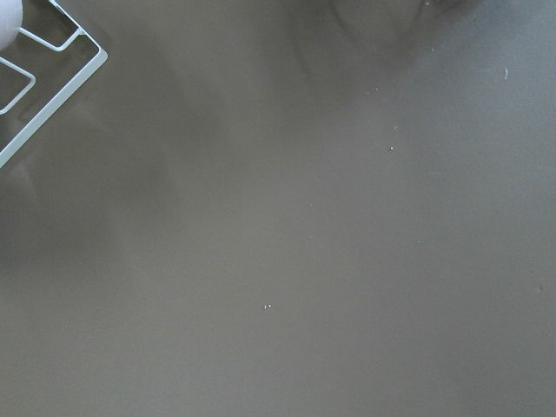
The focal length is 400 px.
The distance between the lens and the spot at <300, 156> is 35.1 cm.
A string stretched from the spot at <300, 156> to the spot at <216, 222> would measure 9.2 cm.
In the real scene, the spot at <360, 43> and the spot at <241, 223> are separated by 18.8 cm, point to point.
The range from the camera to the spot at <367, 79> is 35.2 cm.
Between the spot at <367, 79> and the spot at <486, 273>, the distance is 19.9 cm.
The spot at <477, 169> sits 35.2 cm from the camera.
